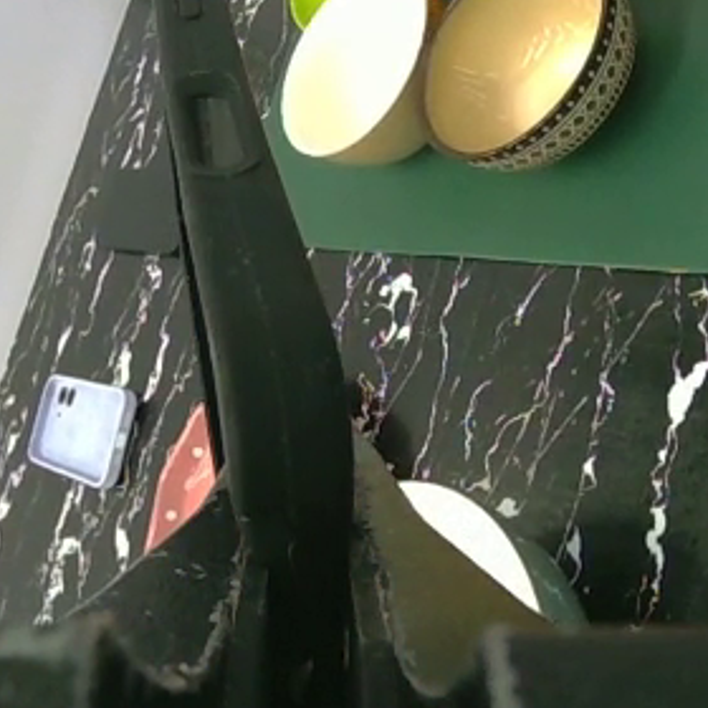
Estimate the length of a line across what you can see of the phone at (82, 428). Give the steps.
True size ~ 7.6 cm
Endpoints: (71, 476), (93, 383)
Size in the image = sqrt((93 - 71)**2 + (476 - 383)**2) = 96 px
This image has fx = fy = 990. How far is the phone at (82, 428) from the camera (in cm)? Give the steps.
Distance = focal length * true size / size in the image = 990 * 7.6 / 96 = 78.4 cm
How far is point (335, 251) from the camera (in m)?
0.61
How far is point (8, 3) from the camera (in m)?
0.97
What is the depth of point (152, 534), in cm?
65.4
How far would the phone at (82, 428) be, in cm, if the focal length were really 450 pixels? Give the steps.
Distance = focal length * true size / size in the image = 450 * 7.6 / 96 = 35.6 cm
